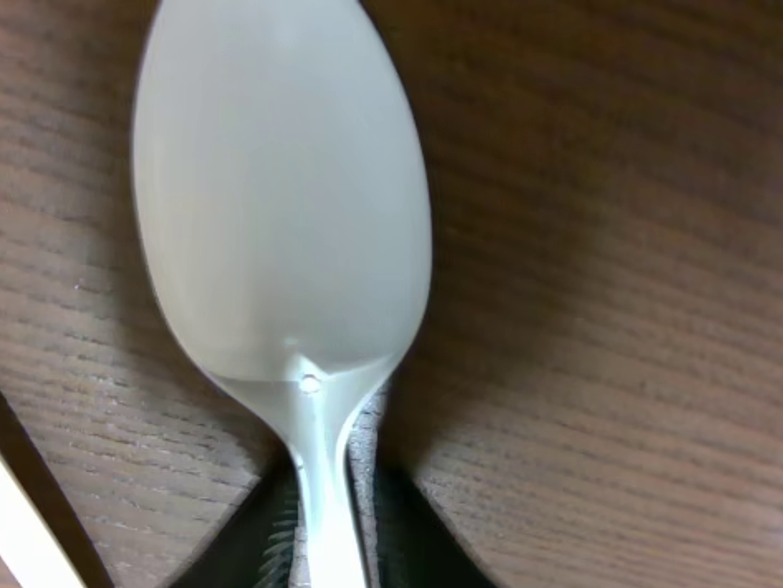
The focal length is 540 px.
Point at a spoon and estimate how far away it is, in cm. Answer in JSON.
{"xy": [282, 181], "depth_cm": 6.8}
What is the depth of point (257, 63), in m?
0.062
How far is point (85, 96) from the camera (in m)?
0.066
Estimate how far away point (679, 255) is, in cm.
7.5
